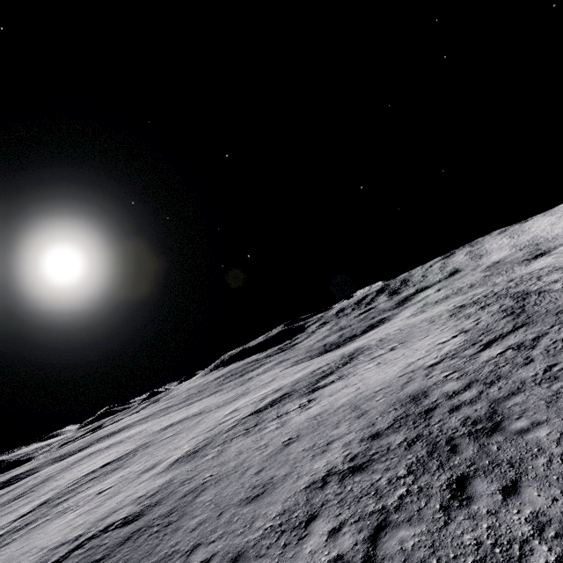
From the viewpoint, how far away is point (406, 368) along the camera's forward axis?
55.9 ft

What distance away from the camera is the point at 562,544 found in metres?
4.65

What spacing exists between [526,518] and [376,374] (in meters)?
13.6

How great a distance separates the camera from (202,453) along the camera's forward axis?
1872 cm

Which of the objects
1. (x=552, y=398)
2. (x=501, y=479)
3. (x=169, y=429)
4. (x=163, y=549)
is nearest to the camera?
(x=501, y=479)

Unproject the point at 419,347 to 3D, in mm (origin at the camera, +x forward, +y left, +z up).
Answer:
(20641, -10095, -4870)

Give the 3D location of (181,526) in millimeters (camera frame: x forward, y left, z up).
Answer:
(10539, 3738, -9172)

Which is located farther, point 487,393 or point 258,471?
point 258,471

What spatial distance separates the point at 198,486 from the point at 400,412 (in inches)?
399

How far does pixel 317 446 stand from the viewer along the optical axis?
1197cm

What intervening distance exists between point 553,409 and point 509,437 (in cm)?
157

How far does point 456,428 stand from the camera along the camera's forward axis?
884 centimetres

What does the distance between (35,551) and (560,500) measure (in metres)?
23.0

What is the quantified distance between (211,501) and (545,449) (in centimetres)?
1132

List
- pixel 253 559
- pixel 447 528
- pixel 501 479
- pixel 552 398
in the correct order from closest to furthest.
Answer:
pixel 447 528
pixel 501 479
pixel 253 559
pixel 552 398

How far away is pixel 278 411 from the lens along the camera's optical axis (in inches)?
814

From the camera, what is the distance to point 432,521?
6145 millimetres

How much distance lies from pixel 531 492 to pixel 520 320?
1393cm

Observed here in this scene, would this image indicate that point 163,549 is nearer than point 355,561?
No

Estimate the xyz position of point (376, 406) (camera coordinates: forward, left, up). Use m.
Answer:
(13.27, -4.46, -5.91)

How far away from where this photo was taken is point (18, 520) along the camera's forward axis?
24109 millimetres

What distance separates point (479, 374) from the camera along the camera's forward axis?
38.6ft

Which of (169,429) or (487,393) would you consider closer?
(487,393)
